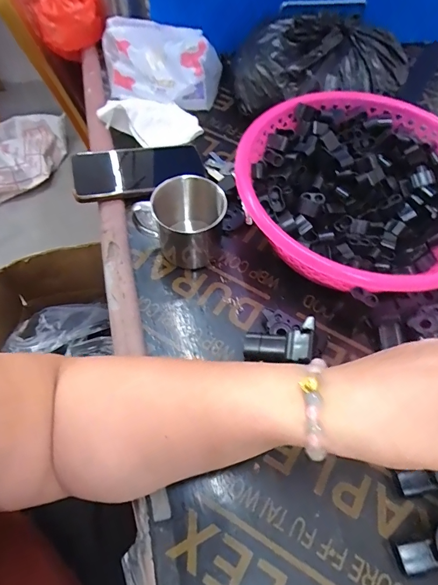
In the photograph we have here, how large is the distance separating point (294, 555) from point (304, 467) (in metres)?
0.064

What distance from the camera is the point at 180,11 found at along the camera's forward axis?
2.117 ft

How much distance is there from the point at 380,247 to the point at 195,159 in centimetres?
28.8

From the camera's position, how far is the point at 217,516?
307 mm

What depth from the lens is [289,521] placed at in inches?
12.11

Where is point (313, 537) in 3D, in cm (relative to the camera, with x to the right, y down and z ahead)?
(7.7, 19.7, 30.2)

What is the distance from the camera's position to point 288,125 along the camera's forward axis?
0.435 metres

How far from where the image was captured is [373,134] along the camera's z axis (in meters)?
0.437

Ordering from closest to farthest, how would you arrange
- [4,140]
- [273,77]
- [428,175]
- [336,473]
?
[336,473] → [428,175] → [273,77] → [4,140]

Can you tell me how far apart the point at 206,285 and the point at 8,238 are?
127.1cm

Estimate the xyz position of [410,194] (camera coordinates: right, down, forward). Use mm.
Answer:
(216, -110, 422)

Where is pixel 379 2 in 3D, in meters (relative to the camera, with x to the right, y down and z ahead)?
(0.511, -0.923, 1.198)

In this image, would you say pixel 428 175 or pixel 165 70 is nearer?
pixel 428 175

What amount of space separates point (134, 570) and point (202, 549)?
5.5 centimetres

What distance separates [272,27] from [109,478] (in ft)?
1.845

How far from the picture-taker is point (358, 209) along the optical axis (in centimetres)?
42.6

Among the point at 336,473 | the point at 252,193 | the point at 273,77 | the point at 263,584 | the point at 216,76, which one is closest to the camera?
the point at 263,584

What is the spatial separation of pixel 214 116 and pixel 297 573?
1.809 ft

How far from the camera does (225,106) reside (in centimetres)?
56.6

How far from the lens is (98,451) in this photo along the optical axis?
26.0 centimetres

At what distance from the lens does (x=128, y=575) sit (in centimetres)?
29.2

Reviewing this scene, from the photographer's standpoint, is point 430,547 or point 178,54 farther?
point 178,54

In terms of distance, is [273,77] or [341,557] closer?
[341,557]
